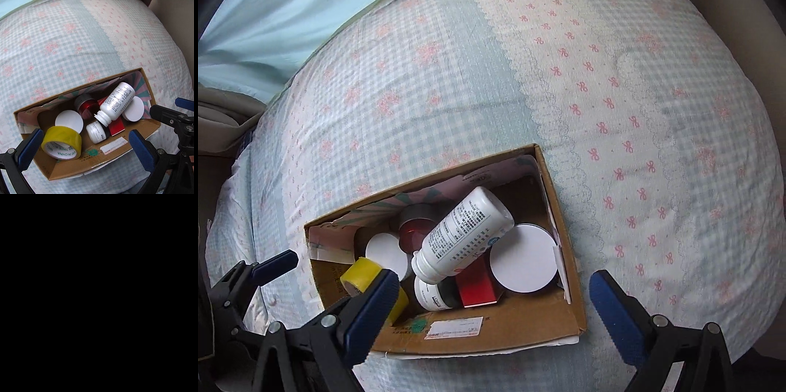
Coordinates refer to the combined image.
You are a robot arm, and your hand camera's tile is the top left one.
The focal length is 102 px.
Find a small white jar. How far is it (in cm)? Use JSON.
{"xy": [97, 132], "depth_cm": 23.4}
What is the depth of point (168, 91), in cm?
32.8
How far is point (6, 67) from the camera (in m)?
0.256
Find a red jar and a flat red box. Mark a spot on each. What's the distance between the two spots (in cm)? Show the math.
Red jar: at (85, 105), depth ~ 23.2 cm
Flat red box: at (117, 129), depth ~ 25.4 cm
Difference across the image ~ 10.6 cm
Depth difference = 25.4 - 23.2 = 2.2 cm
Distance = sqrt(difference across the image**2 + depth difference**2) = sqrt(10.6**2 + 2.2**2) = 10.8 cm
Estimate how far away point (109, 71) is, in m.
0.303
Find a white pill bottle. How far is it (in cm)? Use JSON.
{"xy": [117, 102], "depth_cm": 20.7}
